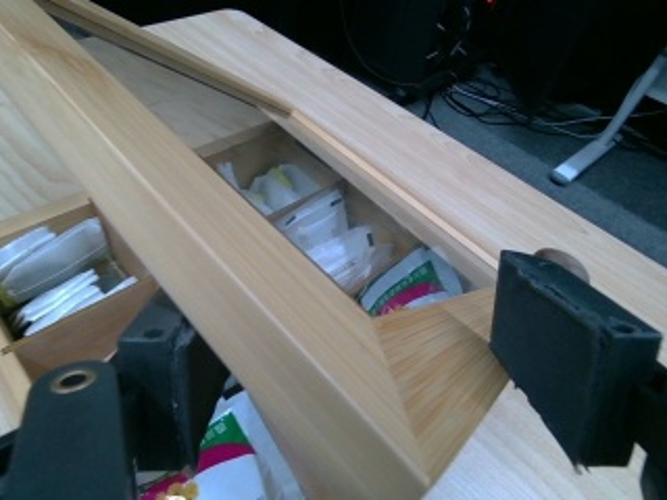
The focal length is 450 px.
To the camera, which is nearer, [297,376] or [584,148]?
[297,376]

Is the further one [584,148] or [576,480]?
[584,148]

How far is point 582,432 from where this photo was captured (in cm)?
7.2

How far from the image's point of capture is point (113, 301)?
21.7 cm

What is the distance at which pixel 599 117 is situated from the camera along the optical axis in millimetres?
1892

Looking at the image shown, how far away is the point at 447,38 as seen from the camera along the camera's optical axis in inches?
69.17

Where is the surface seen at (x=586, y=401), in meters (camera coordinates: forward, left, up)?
(0.071, -0.040, -0.024)

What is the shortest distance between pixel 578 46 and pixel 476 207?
56.37 inches

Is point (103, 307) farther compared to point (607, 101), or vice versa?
point (607, 101)

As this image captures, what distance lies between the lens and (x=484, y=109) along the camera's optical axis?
189.5cm

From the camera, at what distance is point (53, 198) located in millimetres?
350

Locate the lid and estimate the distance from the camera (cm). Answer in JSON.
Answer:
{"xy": [228, 282], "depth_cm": 7.0}

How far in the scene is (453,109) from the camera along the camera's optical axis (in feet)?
6.091

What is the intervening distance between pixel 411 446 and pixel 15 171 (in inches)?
16.31

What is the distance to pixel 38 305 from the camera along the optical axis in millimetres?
228

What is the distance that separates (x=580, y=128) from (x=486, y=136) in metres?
0.451

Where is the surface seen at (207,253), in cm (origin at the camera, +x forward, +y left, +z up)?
(7.2, 2.0, -0.1)

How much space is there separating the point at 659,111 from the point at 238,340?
223.3 centimetres
